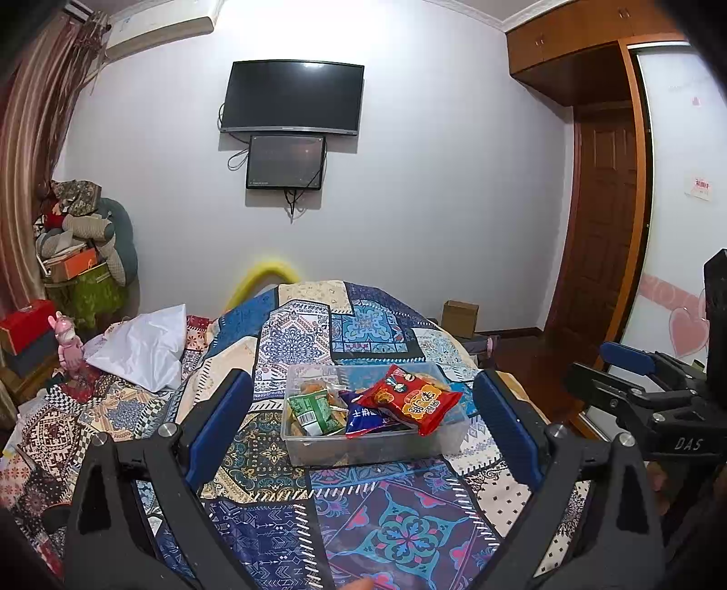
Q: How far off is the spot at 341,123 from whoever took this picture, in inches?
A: About 48.9 inches.
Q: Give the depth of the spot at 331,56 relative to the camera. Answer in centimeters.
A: About 115.0 centimeters.
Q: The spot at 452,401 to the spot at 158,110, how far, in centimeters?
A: About 191.5 centimeters.
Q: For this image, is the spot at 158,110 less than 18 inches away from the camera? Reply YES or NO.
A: NO.
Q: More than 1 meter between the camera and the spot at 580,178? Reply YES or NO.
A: YES.
